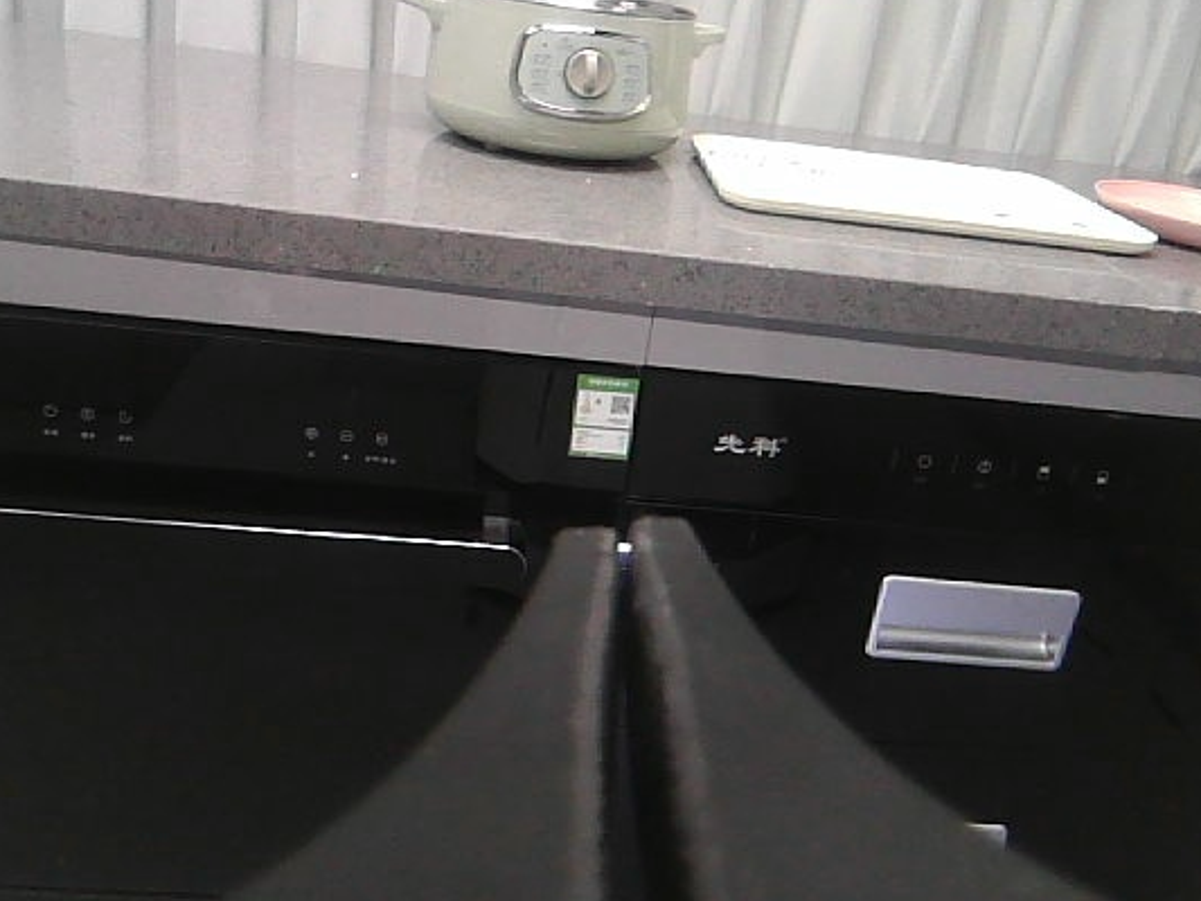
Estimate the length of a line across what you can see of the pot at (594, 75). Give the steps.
True size ~ 23.1 cm
Edge pixels: (428, 54), (687, 87)
Size in the image = sqrt((687 - 428)**2 + (87 - 54)**2) = 261 px
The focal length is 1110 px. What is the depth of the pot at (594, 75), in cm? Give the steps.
Distance from the camera = focal length * true size / size in the image = 1110 * 23.1 / 261 = 98.2 cm
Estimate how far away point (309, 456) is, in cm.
80.2
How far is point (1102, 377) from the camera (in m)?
0.826
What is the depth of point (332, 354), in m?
0.778
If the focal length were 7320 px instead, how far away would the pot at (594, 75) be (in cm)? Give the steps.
Distance from the camera = focal length * true size / size in the image = 7320 * 23.1 / 261 = 647.9 cm
